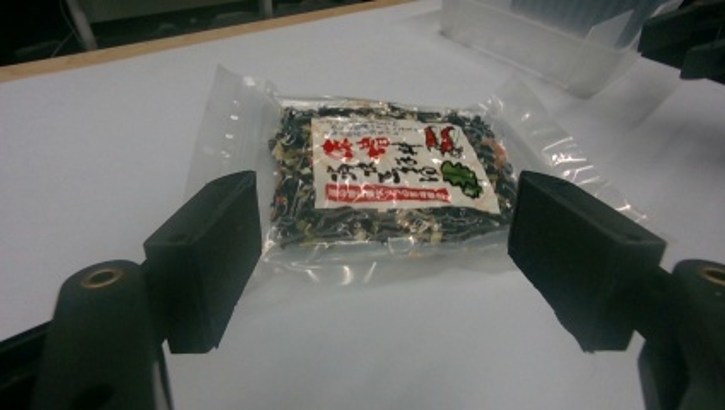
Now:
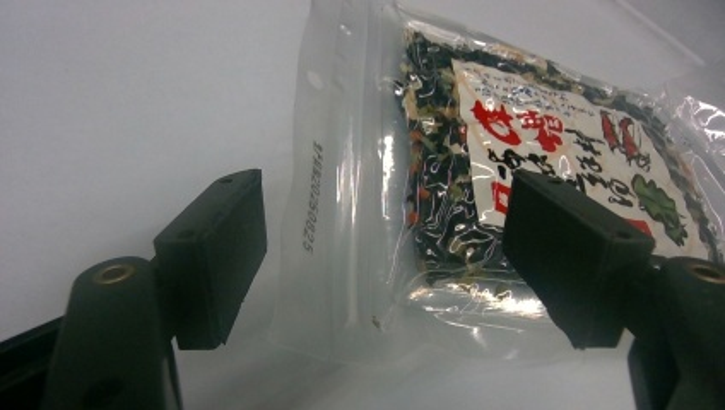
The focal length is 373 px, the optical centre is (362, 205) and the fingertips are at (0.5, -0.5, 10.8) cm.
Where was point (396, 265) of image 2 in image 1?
[268, 243]
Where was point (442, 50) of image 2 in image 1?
[305, 114]
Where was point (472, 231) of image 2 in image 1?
[310, 214]
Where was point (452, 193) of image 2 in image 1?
[299, 196]
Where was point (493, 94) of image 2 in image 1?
[339, 133]
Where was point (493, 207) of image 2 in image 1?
[324, 198]
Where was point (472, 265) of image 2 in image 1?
[310, 233]
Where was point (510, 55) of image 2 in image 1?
[357, 106]
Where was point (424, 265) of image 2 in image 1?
[281, 239]
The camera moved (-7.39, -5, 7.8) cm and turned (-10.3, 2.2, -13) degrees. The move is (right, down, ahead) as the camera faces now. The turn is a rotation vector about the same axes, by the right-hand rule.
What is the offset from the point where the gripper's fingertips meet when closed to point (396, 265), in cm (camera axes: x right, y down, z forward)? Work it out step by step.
Match in image 1: (268, 243)
Lens distortion: small
Without the rotation = (268, 243) rotated by (10.3, -2.2, 13) degrees = (254, 152)
Disparity in x = 254 - 396 = -142 px
Pixels from centre = 254 - 362 = -108 px
Depth = (focal length · move right - pixels from centre · move ahead) / disparity = (373 · (-7.39) - (-108) · 7.8) / (-142) = (-2756.47 - (-842.4)) / (-142) = -1914.07 / (-142) = 13.5 cm
Right of the camera = (x - centre x) · depth / focal length = (396 - 362) · 13.5 / 373 = 1.2 cm
Down from the camera = (y - centre y) · depth / focal length = (265 - 205) · 13.5 / 373 = 2.2 cm
From the fingertips = (right, down, depth) - fingertips = (1.2, 2.2, 13.5) - (0.5, -0.5, 10.8) = (0.7, 2.7, 2.7) cm
Between the fingers? no
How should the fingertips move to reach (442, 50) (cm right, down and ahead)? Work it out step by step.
Match in image 1: (305, 114)
Lens distortion: small
Without the rotation = (305, 114) rotated by (10.3, -2.2, 13) degrees = (318, 25)
Disparity in x = 318 - 442 = -124 px
Pixels from centre = 318 - 362 = -44 px
Depth = (focal length · move right - pixels from centre · move ahead) / disparity = (373 · (-7.39) - (-44) · 7.8) / (-124) = (-2756.47 - (-343.2)) / (-124) = -2413.27 / (-124) = 19.5 cm
Right of the camera = (x - centre x) · depth / focal length = (442 - 362) · 19.5 / 373 = 4.2 cm
Down from the camera = (y - centre y) · depth / focal length = (50 - 205) · 19.5 / 373 = -8.1 cm
From the fingertips = (right, down, depth) - fingertips = (4.2, -8.1, 19.5) - (0.5, -0.5, 10.8) = (3.7, -7.6, 8.7) cm
Between the fingers? no
